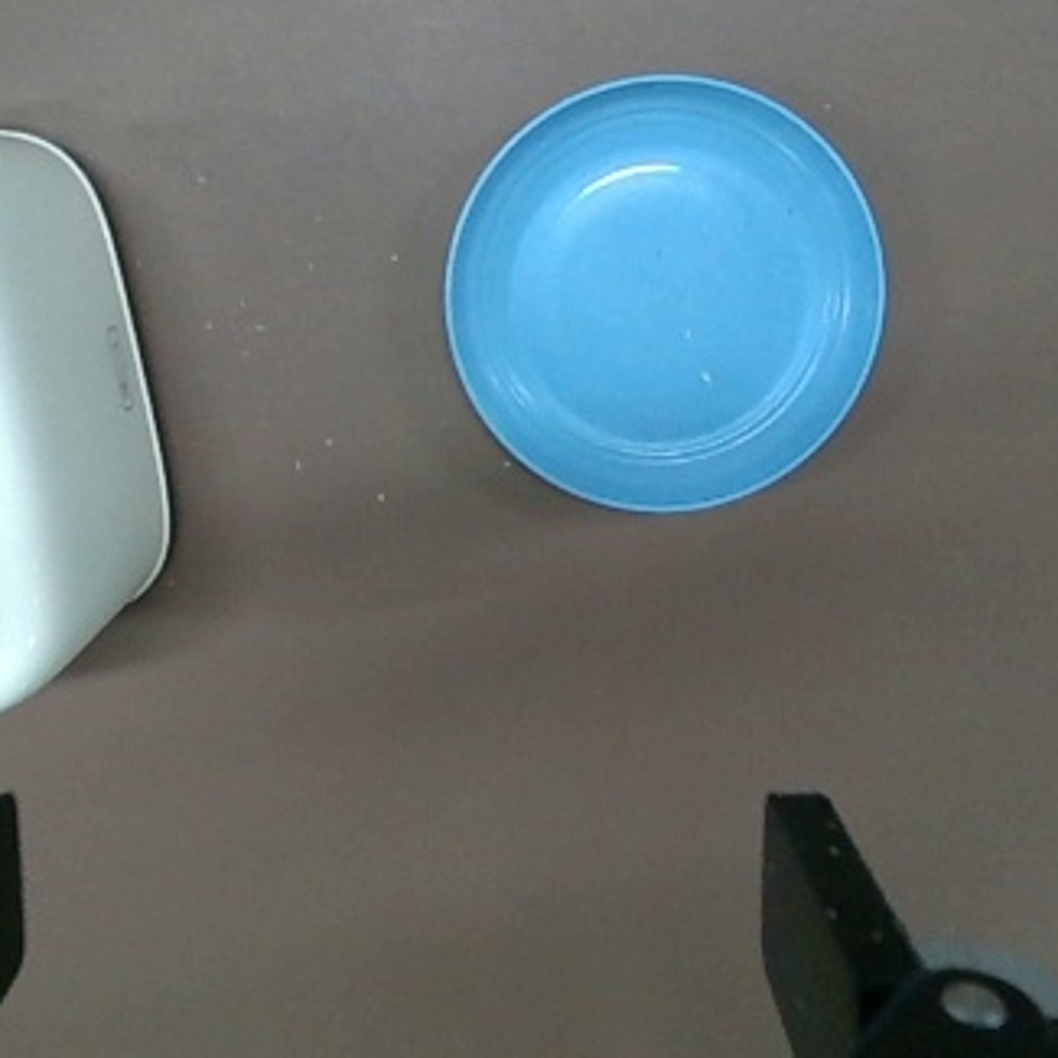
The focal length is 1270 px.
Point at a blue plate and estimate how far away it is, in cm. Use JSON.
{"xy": [665, 288], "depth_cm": 58.9}
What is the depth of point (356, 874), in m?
0.640
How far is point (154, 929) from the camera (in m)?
0.648
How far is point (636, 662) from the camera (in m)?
0.621
